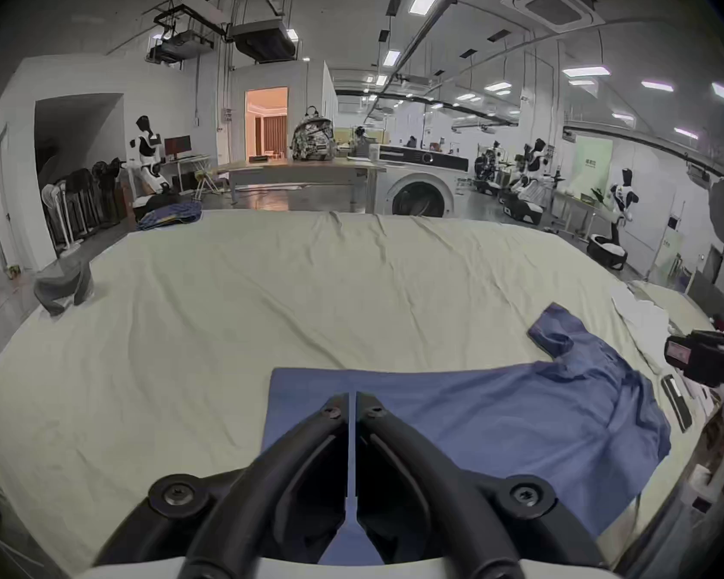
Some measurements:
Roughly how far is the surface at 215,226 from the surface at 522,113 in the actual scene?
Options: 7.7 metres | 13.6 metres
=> 7.7 metres
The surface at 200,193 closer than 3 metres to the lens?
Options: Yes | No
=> No
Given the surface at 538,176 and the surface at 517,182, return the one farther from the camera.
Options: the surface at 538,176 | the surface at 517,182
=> the surface at 517,182
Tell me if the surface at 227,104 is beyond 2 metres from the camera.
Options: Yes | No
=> Yes
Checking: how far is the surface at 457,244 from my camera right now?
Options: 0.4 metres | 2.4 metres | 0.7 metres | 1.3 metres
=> 0.7 metres
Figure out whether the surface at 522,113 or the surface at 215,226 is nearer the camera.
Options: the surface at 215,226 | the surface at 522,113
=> the surface at 215,226
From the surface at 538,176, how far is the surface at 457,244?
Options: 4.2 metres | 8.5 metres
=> 4.2 metres
